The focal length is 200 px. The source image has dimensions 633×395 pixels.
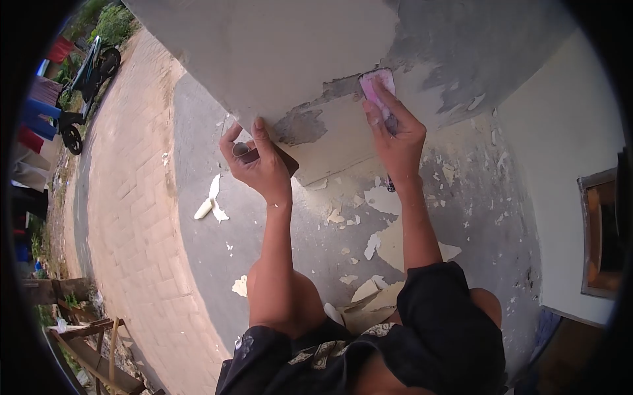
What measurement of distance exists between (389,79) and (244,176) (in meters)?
0.222

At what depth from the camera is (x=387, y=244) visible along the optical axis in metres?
0.602

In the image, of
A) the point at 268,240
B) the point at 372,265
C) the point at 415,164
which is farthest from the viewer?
the point at 372,265

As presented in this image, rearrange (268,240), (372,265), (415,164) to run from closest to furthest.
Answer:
(415,164)
(268,240)
(372,265)

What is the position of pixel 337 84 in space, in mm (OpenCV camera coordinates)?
(18, -136, 214)

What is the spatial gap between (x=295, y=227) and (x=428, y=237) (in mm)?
441

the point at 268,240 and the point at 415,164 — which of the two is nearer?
the point at 415,164

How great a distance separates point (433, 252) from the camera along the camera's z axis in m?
0.309

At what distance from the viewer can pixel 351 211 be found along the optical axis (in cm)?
63.0

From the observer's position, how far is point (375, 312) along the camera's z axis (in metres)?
0.550

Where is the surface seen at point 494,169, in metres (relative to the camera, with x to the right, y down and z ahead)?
(0.653, -0.110, 0.553)

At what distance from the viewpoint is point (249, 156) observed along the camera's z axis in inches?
9.39

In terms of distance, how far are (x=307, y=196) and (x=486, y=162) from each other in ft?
2.208

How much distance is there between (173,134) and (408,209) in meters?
1.208

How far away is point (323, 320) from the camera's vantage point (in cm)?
38.1

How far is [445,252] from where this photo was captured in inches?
22.06

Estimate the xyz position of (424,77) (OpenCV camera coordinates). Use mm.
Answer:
(161, -192, 247)

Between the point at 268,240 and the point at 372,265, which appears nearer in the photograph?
the point at 268,240

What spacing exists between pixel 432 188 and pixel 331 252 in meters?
0.391

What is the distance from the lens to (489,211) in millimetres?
543

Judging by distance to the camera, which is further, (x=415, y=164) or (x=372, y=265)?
(x=372, y=265)

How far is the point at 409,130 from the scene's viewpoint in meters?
0.216

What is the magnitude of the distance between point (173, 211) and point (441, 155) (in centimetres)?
119.0
